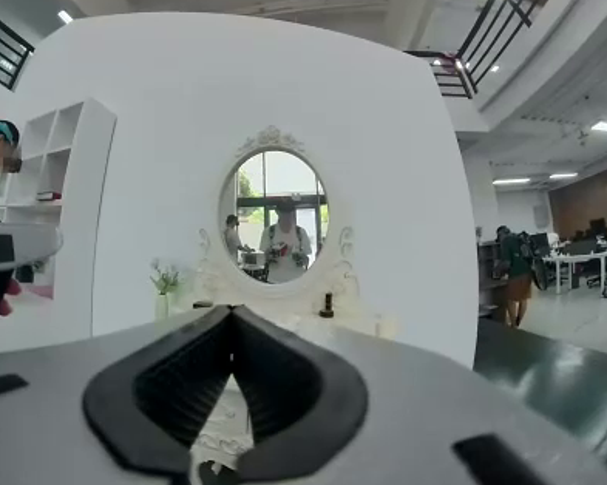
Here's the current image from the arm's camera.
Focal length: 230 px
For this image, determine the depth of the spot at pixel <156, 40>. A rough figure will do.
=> 102 centimeters
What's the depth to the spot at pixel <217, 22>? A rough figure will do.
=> 104 centimeters
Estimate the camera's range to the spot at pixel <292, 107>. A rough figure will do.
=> 99 centimeters
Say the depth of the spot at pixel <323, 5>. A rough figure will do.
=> 339 centimeters
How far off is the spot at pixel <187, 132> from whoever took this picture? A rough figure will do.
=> 97 centimeters
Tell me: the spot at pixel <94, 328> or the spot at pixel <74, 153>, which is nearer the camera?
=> the spot at pixel <74, 153>
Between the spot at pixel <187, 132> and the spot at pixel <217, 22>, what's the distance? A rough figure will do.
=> 92 centimeters
